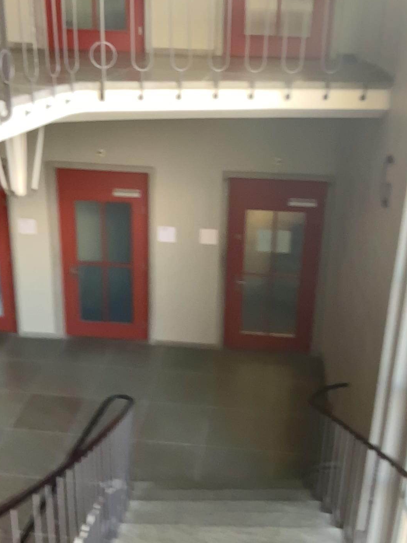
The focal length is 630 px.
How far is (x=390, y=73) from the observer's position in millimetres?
4426

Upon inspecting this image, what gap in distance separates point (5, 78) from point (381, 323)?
3082 mm

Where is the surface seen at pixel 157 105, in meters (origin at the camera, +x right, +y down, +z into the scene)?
(-0.34, -1.21, 4.51)

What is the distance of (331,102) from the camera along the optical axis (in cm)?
471

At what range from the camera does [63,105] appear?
4.12 metres

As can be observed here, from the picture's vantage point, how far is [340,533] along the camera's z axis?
450cm

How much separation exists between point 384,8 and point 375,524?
140 inches

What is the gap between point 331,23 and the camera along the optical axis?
4.62 metres

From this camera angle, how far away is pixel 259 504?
4.96 meters

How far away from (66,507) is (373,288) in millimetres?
2933

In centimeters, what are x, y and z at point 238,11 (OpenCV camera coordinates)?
(26, -188, 446)

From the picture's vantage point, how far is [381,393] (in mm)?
4748

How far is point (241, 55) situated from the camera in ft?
14.9

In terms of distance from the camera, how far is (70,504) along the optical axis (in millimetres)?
3031

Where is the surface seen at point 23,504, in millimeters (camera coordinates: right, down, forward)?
(-677, 872, 2408)
